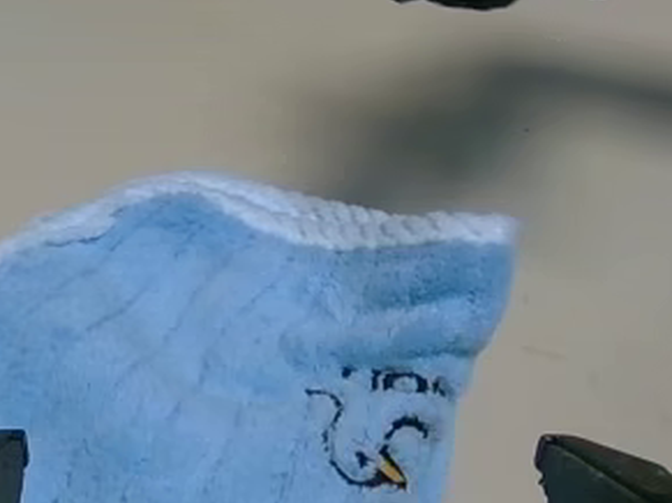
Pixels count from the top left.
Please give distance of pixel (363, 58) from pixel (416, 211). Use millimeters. 119 millimeters
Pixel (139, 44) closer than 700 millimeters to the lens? Yes
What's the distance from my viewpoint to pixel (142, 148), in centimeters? 34.9 centimeters
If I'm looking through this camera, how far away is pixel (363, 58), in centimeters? 43.0 centimeters
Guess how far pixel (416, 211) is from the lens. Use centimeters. 33.7 centimeters
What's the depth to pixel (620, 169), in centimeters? 37.4 centimeters
